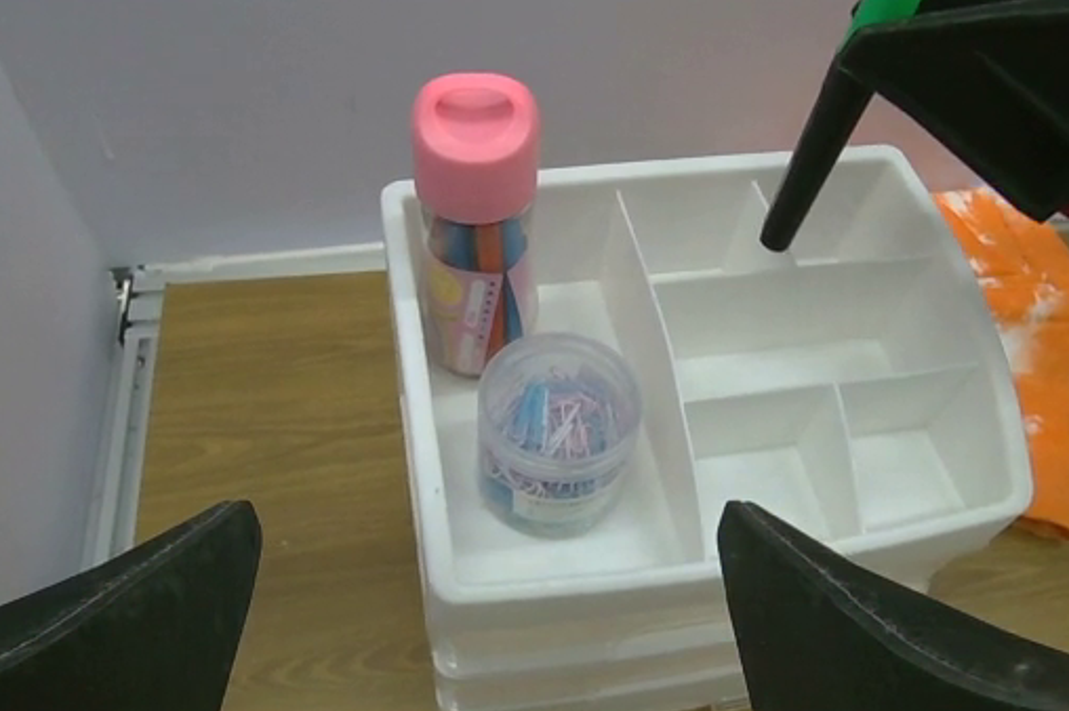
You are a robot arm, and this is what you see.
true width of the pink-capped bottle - 3.6 cm
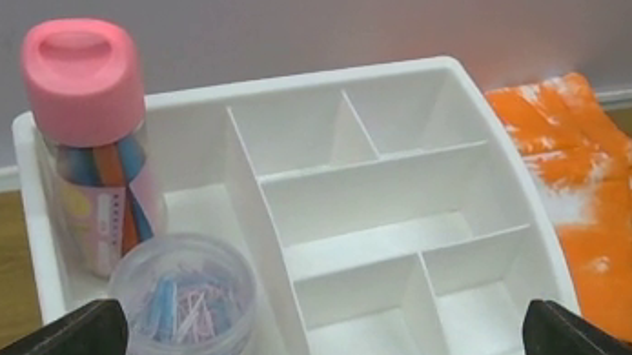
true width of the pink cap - 4.0 cm
